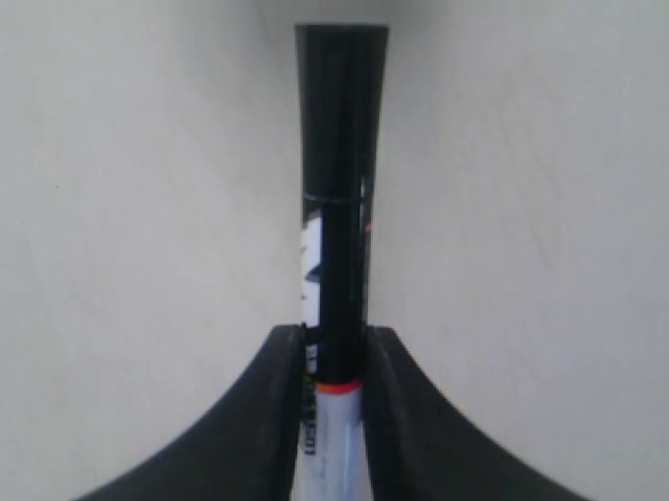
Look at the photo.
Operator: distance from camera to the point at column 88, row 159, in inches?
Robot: roughly 5.7 inches
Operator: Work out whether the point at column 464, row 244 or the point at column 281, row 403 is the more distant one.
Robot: the point at column 464, row 244
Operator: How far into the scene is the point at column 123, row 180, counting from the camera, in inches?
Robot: roughly 5.8 inches
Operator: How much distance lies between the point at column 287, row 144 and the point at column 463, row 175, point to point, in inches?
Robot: roughly 2.0 inches
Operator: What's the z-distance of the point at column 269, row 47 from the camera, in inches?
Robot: roughly 5.2 inches
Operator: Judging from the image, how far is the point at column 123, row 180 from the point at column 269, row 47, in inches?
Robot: roughly 2.2 inches
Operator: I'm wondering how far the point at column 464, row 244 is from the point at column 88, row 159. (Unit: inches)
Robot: roughly 4.3 inches
